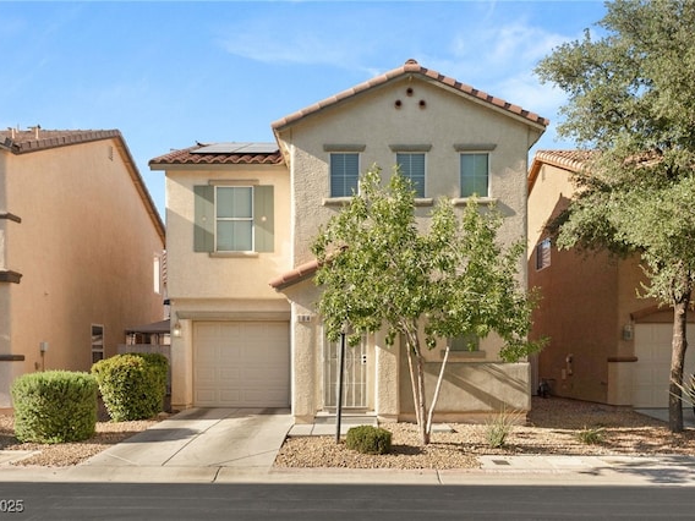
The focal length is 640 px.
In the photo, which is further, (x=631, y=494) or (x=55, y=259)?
(x=55, y=259)

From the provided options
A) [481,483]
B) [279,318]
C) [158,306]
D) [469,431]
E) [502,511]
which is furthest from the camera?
[158,306]

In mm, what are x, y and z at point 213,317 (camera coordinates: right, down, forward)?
(-3271, 1388, 15611)

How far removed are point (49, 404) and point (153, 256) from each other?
560 inches

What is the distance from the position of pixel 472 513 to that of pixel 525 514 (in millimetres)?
636

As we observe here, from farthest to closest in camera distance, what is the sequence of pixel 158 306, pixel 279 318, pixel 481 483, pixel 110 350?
pixel 158 306, pixel 110 350, pixel 279 318, pixel 481 483

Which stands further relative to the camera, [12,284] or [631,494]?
[12,284]

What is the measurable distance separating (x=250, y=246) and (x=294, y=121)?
3.38 metres

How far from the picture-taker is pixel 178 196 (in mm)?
15422

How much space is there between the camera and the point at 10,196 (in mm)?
14579

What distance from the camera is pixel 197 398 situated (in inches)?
617

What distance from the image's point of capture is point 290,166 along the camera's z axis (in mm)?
14693

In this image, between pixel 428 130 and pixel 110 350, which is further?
pixel 110 350

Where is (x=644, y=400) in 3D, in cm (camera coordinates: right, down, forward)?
(747, 352, 1611)

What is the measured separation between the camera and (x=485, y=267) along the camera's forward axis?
33.9 ft

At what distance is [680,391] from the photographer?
13.1m

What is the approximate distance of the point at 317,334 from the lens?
13468 mm

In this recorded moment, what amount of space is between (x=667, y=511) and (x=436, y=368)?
5.94 metres

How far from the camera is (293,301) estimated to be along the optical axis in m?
13.4

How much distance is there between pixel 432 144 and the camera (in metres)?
14.0

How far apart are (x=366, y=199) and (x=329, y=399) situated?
4428mm

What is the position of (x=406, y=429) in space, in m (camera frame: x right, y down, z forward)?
(1.15, 3.30, 12.45)

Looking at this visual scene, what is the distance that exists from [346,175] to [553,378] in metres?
9.97
